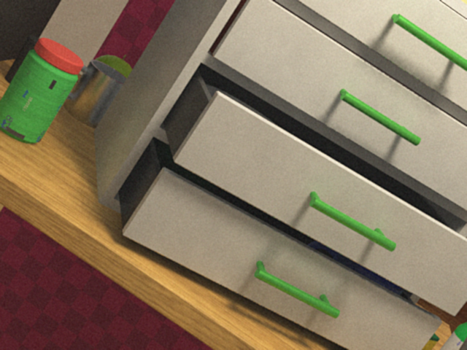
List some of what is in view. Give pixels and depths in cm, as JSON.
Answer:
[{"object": "jar", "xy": [39, 90], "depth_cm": 103.3}]

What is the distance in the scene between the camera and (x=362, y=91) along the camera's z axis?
1027mm

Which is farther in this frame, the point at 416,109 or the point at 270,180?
the point at 416,109

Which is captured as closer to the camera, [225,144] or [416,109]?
[225,144]

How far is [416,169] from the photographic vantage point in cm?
107.5

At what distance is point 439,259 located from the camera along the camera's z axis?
101.7cm

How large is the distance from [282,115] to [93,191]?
0.286 metres

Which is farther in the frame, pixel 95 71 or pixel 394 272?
pixel 95 71

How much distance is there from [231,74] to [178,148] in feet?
0.402

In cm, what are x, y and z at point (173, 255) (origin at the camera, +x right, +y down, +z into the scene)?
(-6.5, 8.7, 97.2)

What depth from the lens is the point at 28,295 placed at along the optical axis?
6.431ft

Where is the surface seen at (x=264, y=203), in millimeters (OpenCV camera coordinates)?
(33, 31, 955)

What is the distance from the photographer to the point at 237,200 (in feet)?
4.077

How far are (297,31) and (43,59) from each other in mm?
292

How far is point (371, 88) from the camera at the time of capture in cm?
102.7

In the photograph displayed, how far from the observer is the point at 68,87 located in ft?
3.449

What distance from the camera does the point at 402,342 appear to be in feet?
3.492

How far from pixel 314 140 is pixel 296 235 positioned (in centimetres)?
14.9
